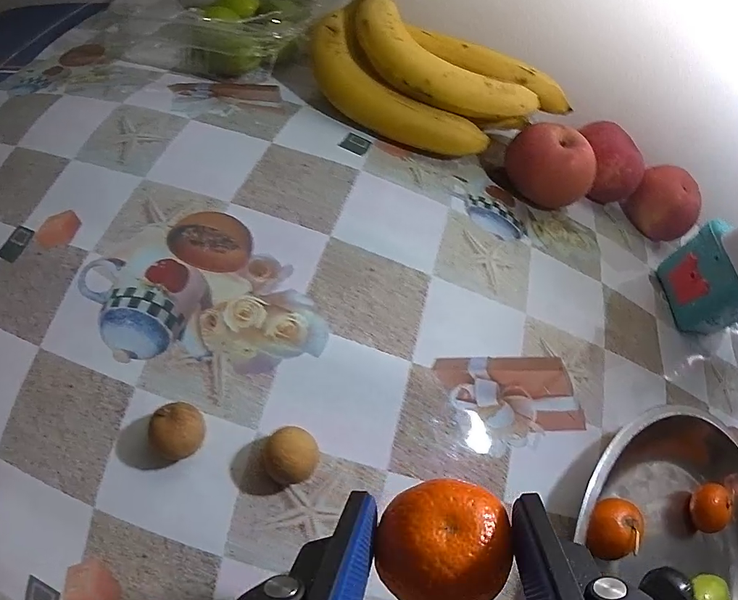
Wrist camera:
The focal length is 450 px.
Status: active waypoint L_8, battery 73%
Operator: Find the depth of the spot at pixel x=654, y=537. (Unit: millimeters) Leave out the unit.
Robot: 218
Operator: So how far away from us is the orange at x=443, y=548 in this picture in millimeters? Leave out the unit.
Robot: 94
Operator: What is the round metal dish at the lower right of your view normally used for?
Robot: Holding food
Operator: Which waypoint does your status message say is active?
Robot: L_8
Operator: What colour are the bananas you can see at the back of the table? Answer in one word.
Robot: Yellow
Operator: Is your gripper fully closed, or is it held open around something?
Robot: It is held partly open around an orange fruit.
